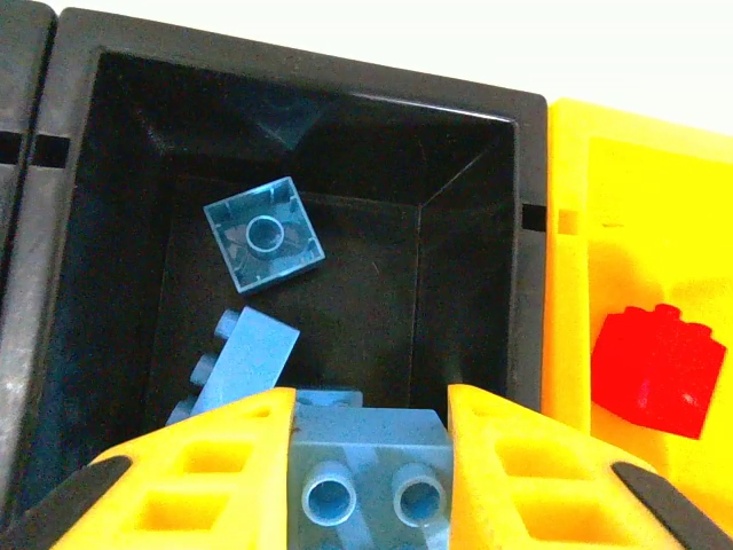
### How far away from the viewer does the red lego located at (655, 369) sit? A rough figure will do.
7 inches

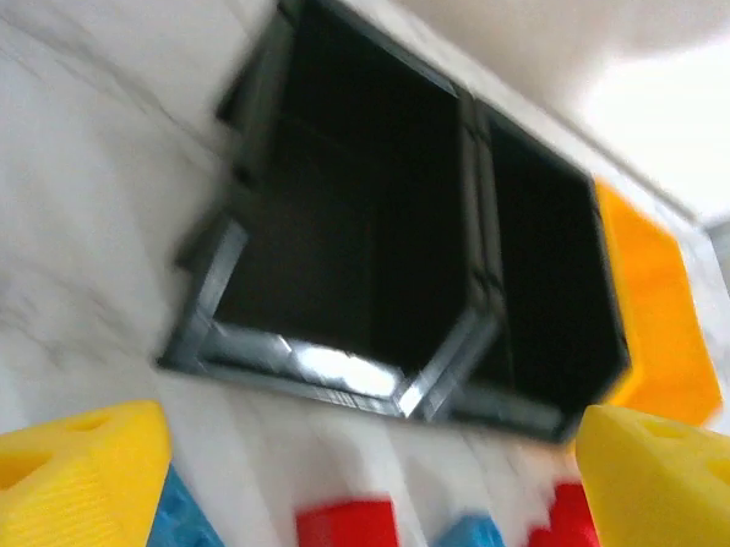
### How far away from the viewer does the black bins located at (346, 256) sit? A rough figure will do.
11 inches

